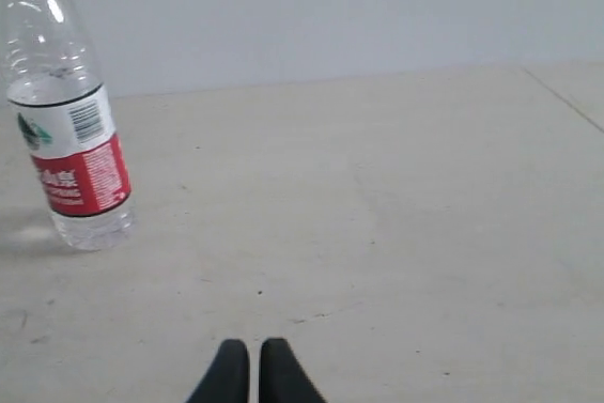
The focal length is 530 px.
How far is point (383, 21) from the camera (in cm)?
61.6
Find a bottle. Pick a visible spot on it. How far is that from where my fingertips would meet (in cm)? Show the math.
Where the fingertips would meet: at (257, 374), depth ~ 12.0 cm
Bottle: at (71, 140), depth ~ 36.2 cm
Forward = object depth - fingertip depth = 36.2 - 12.0 = 24.2 cm
Right of the fingertips ~ -12.9 cm
Down from the fingertips ~ -9.6 cm
Total distance = sqrt(forward**2 + right**2 + down**2) = sqrt(24.2**2 + (-12.9)**2 + (-9.6)**2) = 29.1 cm
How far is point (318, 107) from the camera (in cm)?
59.6
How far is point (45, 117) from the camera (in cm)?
35.1
